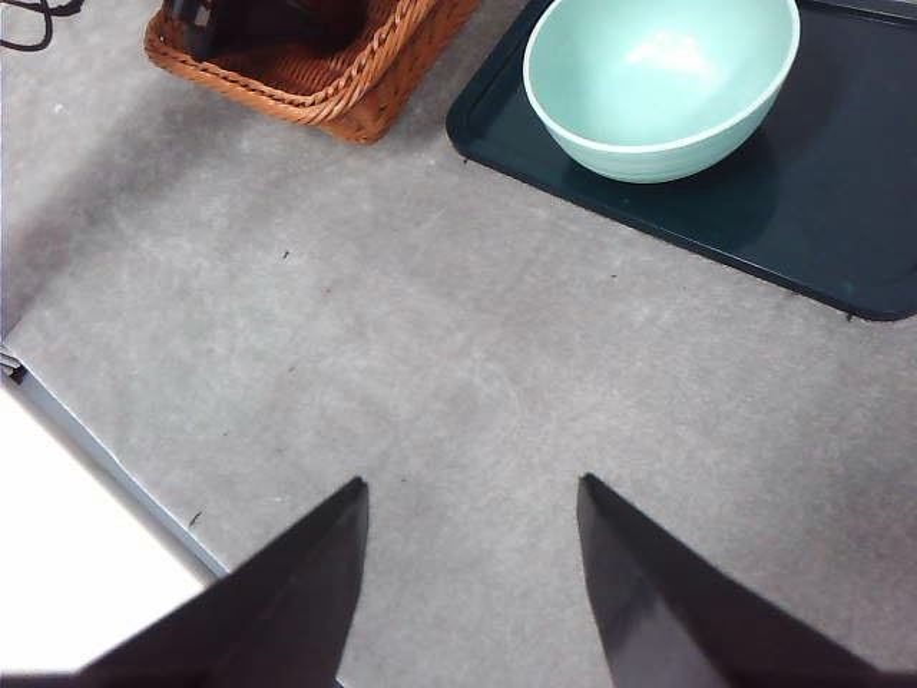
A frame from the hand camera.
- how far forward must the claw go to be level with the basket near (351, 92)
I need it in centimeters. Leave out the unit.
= 26.2
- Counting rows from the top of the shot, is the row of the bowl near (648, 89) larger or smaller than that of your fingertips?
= smaller
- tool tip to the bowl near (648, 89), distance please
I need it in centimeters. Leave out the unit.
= 29.5
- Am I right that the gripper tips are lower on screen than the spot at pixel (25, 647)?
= no
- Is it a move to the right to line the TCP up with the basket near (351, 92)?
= no
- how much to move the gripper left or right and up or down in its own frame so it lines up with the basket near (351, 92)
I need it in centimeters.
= 6.3 left / 7.1 up
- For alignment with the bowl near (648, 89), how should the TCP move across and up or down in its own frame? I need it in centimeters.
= 9.5 right / 7.3 up
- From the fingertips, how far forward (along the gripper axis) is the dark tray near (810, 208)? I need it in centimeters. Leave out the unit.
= 19.8
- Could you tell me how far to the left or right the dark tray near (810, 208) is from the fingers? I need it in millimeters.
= 157 right
